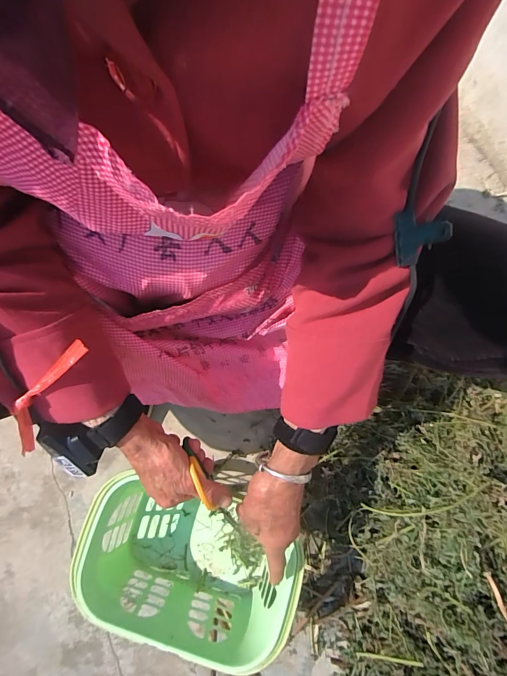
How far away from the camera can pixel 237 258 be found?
352 millimetres

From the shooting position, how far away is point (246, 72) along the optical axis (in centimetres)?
16.2

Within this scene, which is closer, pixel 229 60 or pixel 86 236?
pixel 229 60

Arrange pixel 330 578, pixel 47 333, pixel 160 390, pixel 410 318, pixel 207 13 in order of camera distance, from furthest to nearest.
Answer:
pixel 330 578
pixel 160 390
pixel 410 318
pixel 47 333
pixel 207 13

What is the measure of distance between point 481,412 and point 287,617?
1.497 feet

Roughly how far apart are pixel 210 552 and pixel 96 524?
20.9 cm

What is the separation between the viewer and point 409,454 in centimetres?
54.7

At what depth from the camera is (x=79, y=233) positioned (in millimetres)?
320

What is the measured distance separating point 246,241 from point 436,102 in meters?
0.18

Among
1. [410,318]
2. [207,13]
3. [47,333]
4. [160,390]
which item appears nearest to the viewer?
[207,13]

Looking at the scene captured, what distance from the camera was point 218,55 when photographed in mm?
157

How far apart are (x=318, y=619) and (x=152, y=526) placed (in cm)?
30.8

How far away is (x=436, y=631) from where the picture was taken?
545 mm

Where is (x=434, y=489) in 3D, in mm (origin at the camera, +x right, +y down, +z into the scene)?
(257, 217, 508)

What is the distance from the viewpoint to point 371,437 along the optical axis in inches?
21.89

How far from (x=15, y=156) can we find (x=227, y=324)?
30.2 cm

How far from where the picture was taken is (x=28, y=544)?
579 mm

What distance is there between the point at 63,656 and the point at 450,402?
752 mm

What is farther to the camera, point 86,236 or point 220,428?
point 220,428

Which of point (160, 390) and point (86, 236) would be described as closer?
point (86, 236)

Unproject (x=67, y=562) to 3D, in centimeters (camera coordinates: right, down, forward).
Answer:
(-31.7, 38.2, 58.3)

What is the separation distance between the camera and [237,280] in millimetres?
368

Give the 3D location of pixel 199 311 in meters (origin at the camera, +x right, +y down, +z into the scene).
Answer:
(-0.059, -0.028, 0.382)
